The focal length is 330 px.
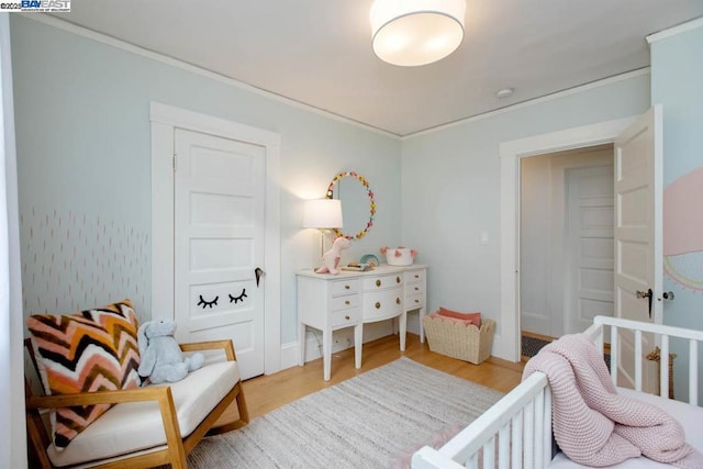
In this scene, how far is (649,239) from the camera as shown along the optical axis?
176cm

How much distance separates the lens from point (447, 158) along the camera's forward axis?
3430mm

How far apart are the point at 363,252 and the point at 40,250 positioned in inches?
96.7

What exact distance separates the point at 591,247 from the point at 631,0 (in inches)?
106

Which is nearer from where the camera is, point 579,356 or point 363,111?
point 579,356

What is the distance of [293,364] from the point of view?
9.37ft

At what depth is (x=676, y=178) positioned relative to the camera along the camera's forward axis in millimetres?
1825

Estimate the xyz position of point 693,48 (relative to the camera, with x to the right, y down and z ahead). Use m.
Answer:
(1.85, -1.01, 1.79)

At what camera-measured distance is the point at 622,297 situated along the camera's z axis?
2.21m

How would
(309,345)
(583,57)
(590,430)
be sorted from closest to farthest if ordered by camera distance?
1. (590,430)
2. (583,57)
3. (309,345)

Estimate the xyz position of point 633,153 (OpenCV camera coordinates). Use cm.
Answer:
(172, -50, 202)

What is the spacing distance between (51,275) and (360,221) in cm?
241

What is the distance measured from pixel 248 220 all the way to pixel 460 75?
189 cm

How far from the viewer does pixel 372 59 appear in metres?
2.14

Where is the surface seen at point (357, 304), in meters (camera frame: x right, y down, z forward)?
(0.05, 0.59, 2.80)

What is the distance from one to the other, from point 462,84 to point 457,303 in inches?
80.7

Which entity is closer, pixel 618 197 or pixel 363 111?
pixel 618 197

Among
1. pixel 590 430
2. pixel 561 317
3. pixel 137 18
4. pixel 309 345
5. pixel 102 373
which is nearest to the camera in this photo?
pixel 590 430

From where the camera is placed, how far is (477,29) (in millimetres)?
1825

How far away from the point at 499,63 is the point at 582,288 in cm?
276

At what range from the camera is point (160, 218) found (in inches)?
84.6

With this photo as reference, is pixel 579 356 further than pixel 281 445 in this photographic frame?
No

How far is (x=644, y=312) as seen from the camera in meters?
1.83
